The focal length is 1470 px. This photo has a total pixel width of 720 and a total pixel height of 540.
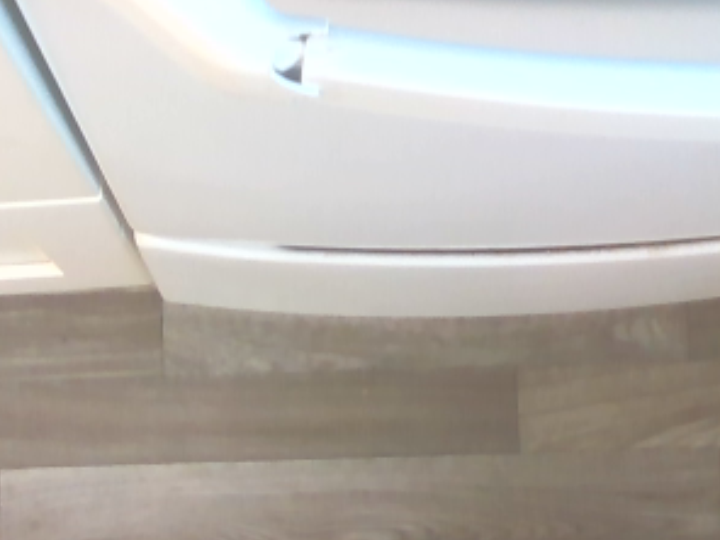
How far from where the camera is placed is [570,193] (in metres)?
0.716

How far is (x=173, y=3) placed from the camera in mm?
377

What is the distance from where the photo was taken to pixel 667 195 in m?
0.728

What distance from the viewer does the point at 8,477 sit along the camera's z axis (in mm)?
1058

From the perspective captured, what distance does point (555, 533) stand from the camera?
1.072m

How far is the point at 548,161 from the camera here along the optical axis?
66.0 cm

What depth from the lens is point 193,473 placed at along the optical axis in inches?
41.92
